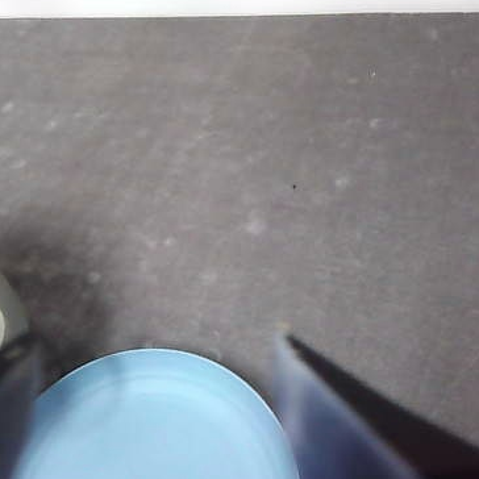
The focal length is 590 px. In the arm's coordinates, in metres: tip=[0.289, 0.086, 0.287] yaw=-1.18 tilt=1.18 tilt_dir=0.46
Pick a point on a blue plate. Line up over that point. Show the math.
Blue plate: at (161, 444)
Spot straight below the gripper: below the image
Offset right in the image: about -0.040 m
Offset up in the image: about 0.111 m
Image right, in the arm's axes = (cos(yaw), sin(yaw)) = (cos(-1.18), sin(-1.18)) = (0.381, -0.925)
Image up, in the arm's axes = (-sin(yaw), cos(yaw)) = (0.925, 0.381)
Move = offset right * image right + offset up * image up = -0.040 * (0.381, -0.925) + 0.111 * (0.925, 0.381) = (0.087, 0.079) m
Target = tip + move = (0.289, 0.086) + (0.087, 0.079) = (0.376, 0.165) m
Distance to move = sqrt(0.087^2 + 0.079^2) = 0.118 m
Lined up before moving (within 0.02 m)? 0.118 >= 0.02, so no
